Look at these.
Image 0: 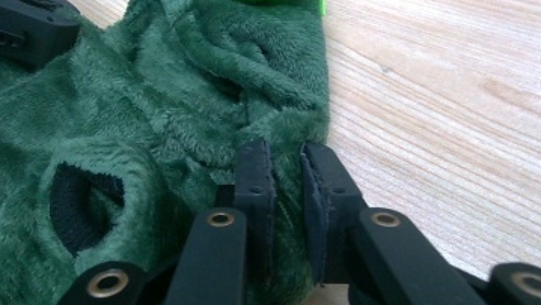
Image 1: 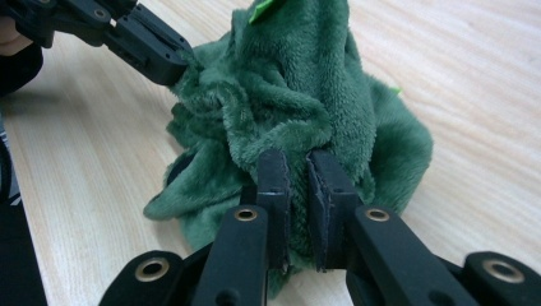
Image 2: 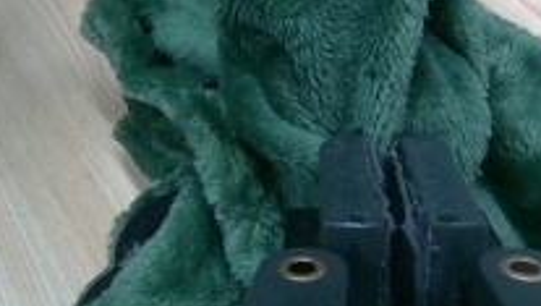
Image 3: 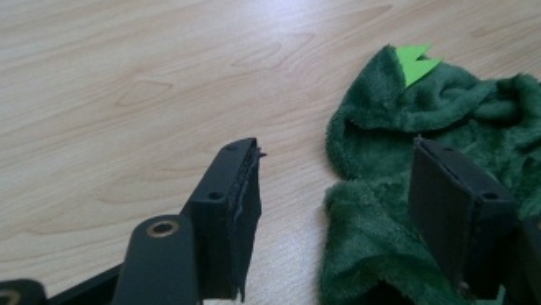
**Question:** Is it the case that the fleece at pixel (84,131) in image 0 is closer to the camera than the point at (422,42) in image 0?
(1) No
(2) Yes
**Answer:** (2) Yes

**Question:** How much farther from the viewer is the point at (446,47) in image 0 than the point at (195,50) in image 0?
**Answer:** 1 inch

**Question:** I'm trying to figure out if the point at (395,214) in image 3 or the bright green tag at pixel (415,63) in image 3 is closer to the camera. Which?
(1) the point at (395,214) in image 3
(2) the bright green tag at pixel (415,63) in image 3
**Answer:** (1) the point at (395,214) in image 3

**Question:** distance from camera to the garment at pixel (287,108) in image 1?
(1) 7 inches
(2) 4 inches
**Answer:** (2) 4 inches

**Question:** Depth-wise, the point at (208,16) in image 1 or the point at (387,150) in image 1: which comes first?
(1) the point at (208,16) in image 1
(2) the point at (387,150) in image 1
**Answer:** (2) the point at (387,150) in image 1

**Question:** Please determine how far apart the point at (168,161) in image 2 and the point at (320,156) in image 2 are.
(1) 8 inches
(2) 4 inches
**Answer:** (2) 4 inches

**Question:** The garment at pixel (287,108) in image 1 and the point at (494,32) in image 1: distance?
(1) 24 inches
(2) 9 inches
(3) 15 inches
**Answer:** (2) 9 inches

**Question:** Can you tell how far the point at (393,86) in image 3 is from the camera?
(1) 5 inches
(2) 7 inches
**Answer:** (2) 7 inches

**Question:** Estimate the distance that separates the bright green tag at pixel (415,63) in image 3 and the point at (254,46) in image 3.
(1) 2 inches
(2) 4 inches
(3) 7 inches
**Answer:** (2) 4 inches

